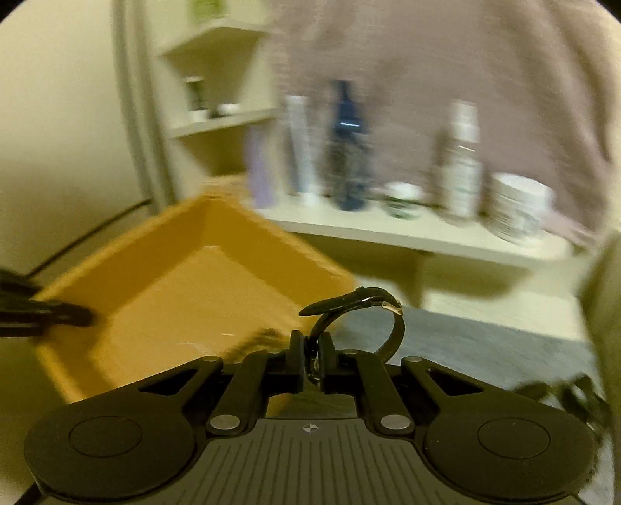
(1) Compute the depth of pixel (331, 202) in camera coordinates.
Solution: 36.1 centimeters.
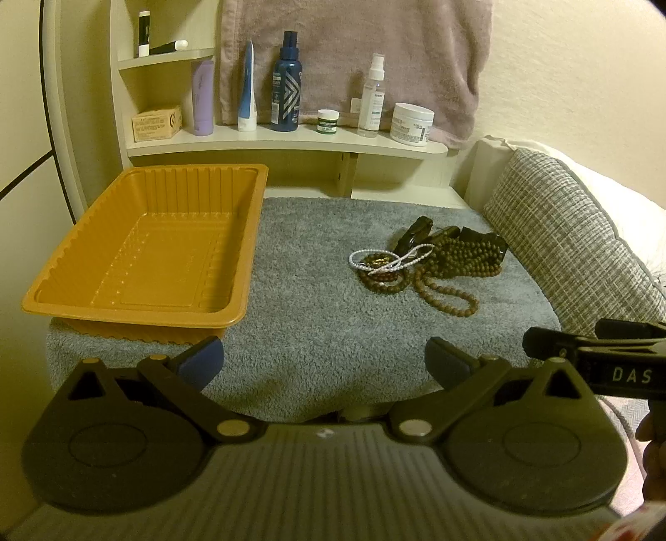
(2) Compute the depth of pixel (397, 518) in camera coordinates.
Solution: 3.4 centimeters.
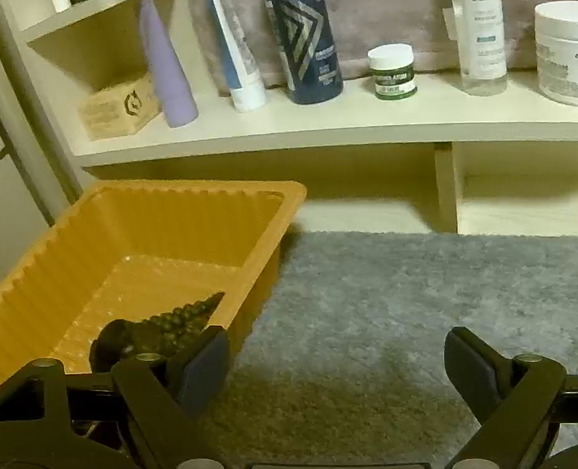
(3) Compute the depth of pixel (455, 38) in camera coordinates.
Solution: 30.4 centimeters.
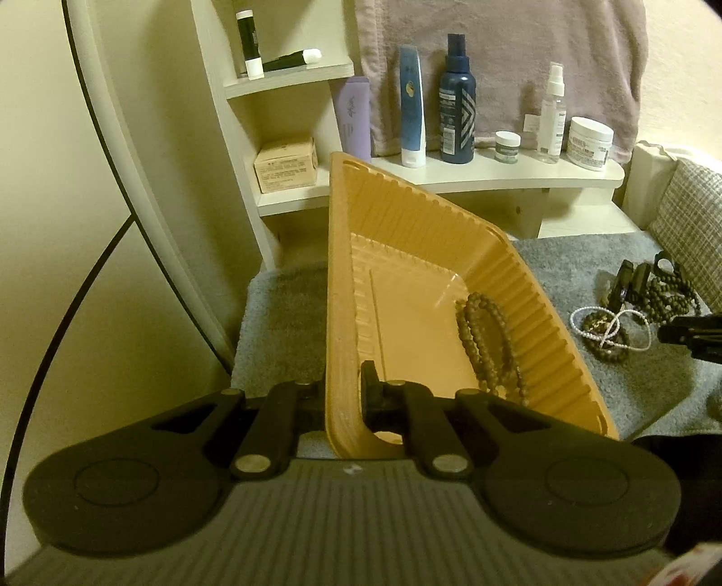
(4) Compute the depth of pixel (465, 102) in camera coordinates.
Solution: 30.3 centimeters.
